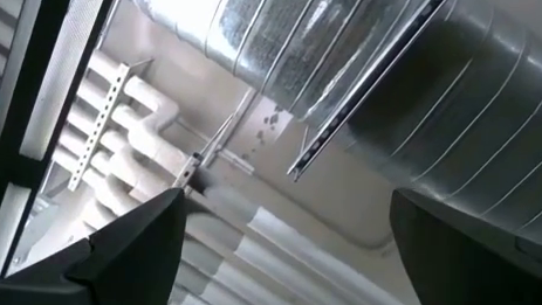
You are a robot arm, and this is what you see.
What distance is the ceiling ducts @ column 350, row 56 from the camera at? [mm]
1125
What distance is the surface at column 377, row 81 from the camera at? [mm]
1074
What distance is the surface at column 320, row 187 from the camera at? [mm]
1849
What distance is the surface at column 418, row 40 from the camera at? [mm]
1109
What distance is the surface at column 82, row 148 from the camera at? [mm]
1882
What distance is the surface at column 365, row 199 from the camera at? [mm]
1826
